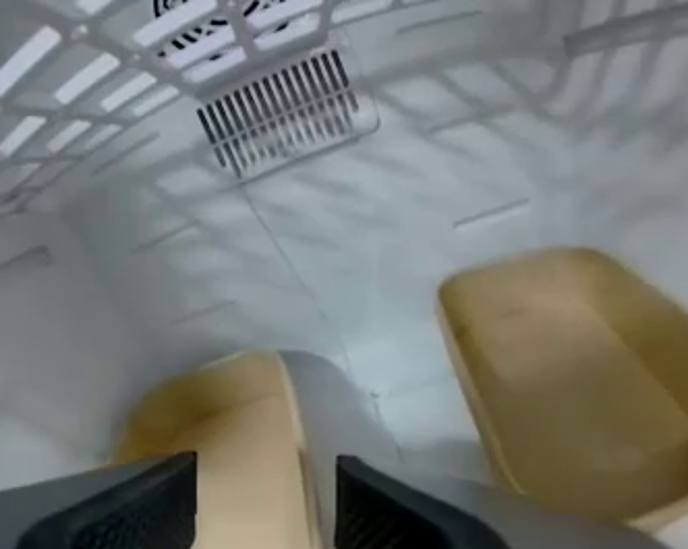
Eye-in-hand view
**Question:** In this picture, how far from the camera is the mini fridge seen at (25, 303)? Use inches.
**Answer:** 4.9in.

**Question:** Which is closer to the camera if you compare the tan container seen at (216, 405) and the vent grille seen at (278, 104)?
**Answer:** The vent grille.

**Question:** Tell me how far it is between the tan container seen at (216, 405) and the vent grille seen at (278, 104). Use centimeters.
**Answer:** 20.8cm.

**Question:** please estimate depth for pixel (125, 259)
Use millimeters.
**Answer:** 183mm.

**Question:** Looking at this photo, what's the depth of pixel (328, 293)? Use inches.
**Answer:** 8.4in.

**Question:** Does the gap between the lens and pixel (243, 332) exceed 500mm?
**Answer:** No.

